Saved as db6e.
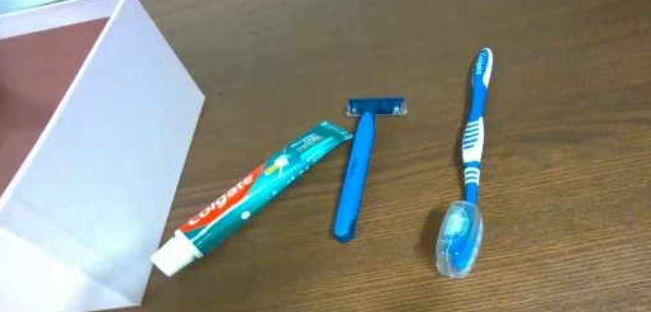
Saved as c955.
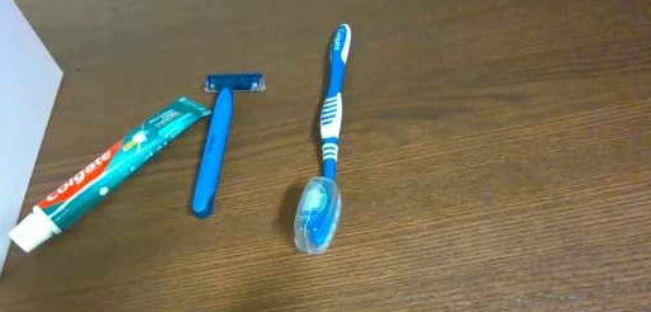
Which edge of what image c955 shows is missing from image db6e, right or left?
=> Right.
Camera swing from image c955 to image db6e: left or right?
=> Left.
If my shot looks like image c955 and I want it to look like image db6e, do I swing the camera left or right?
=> Left.
